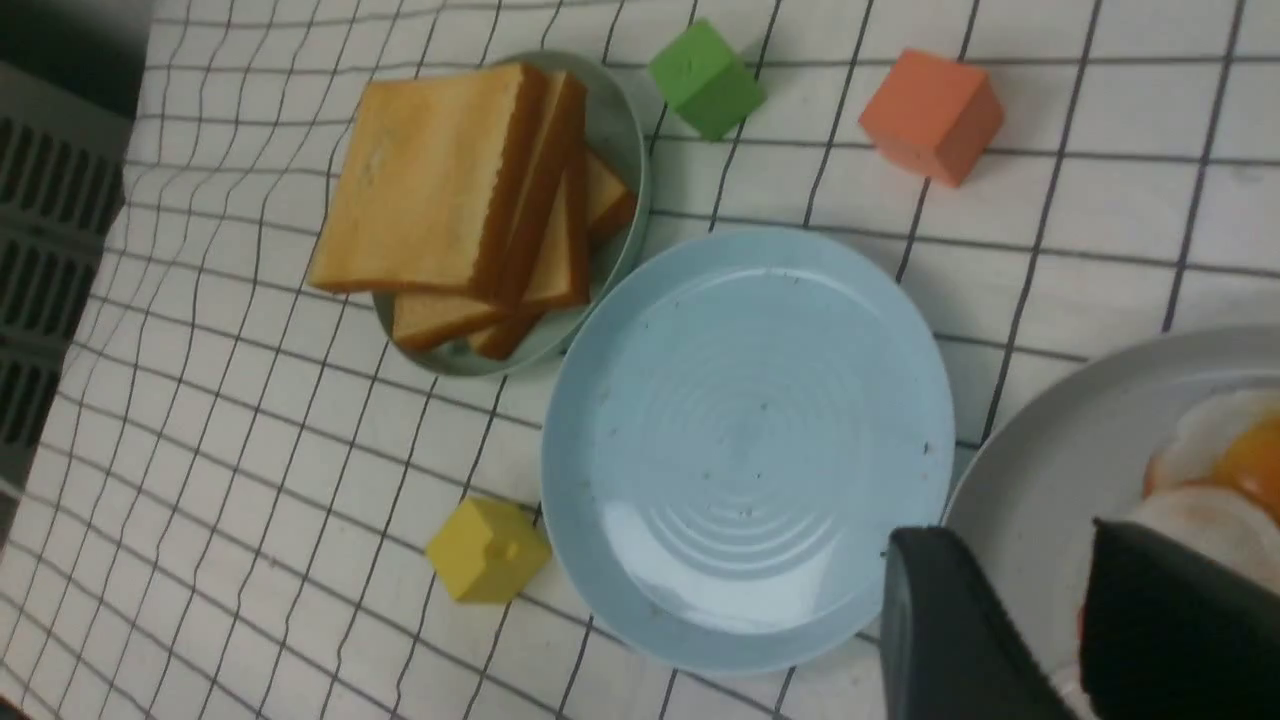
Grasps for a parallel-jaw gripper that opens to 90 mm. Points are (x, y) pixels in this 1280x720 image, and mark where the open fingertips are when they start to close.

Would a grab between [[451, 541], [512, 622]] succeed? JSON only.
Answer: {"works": true}

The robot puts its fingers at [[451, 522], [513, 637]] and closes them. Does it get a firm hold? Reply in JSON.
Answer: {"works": true}

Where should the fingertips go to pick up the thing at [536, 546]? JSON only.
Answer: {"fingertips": [[467, 493], [537, 621]]}

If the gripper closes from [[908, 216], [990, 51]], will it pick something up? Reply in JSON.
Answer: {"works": true}

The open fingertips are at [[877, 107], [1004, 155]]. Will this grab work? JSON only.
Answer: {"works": true}

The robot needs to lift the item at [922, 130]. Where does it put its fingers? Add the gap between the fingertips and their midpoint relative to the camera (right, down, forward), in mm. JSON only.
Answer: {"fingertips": [[881, 205], [985, 50]], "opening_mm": 73, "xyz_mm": [110, -100, 367]}

